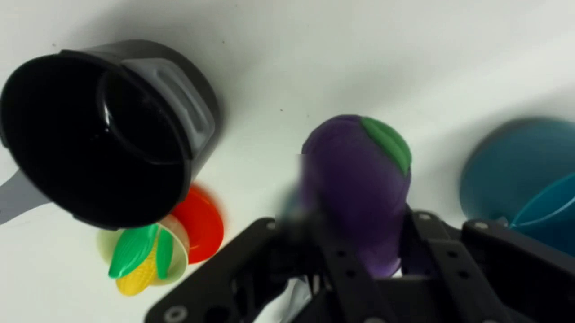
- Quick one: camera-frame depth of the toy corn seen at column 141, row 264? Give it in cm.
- Roughly 27.8cm.
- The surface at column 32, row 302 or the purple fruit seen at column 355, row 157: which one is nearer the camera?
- I'd say the purple fruit seen at column 355, row 157.
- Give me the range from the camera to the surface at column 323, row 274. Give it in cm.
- I'd say 9.2cm.
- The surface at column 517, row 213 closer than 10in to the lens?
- Yes
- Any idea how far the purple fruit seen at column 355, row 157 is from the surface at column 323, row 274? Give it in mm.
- 63mm or so.
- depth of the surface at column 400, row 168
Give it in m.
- Its depth is about 0.143m.
